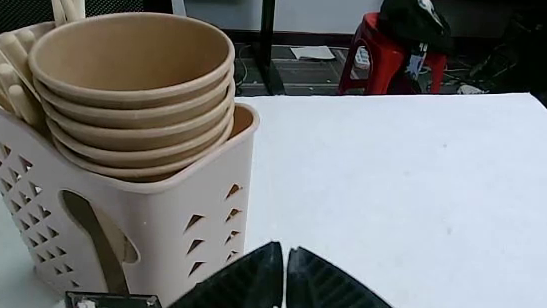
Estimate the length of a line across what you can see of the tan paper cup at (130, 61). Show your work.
Physical size ≈ 6.9 cm
Endpoints: (29, 61), (233, 61)
Apparent size = 233 - 29 = 204 px
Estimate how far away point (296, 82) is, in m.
1.534
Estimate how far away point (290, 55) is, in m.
1.670
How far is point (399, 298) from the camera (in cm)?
31.7
